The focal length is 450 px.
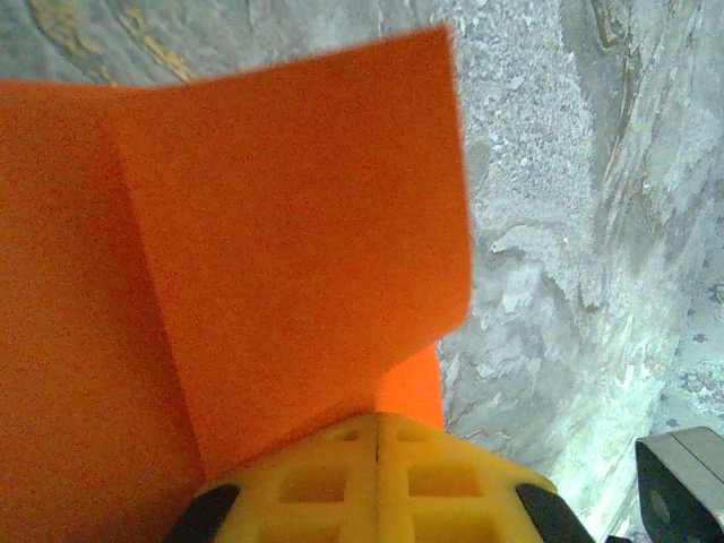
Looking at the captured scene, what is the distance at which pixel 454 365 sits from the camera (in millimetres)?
116

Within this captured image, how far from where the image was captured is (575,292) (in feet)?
0.569

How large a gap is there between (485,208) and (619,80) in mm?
87

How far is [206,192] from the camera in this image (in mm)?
53

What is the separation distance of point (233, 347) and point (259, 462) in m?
0.022

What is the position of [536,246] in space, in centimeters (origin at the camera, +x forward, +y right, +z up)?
(13.4, 5.1, 0.8)

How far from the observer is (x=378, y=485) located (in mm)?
62

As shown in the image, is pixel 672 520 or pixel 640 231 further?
pixel 640 231

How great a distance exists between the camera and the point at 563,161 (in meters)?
0.133

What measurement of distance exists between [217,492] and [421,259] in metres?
0.052

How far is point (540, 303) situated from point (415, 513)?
107 mm

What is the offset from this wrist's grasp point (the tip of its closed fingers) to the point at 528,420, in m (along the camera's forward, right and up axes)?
(0.080, 0.062, -0.023)

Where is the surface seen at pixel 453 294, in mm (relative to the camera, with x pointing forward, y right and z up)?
(99, 19, -5)

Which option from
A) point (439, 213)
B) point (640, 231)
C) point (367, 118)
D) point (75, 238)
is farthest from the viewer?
point (640, 231)

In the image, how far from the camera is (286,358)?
0.068 meters

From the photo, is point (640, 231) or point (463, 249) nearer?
point (463, 249)

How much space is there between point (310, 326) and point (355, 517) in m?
0.027

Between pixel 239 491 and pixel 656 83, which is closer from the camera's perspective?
pixel 239 491

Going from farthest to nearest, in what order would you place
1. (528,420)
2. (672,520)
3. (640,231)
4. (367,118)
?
(640,231) → (528,420) → (672,520) → (367,118)

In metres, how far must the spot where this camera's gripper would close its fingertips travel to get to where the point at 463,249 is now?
0.045

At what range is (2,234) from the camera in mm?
41

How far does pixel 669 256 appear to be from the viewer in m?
0.304

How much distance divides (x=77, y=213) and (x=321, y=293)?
3.4 centimetres

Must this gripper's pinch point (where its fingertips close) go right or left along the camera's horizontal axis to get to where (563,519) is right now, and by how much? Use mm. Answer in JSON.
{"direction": "right", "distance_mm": 23}

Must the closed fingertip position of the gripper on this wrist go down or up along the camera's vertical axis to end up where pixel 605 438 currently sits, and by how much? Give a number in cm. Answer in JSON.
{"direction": "down", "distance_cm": 8.2}

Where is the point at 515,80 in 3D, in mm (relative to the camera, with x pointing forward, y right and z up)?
(102, 34, 44)

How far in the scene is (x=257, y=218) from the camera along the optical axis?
0.190ft
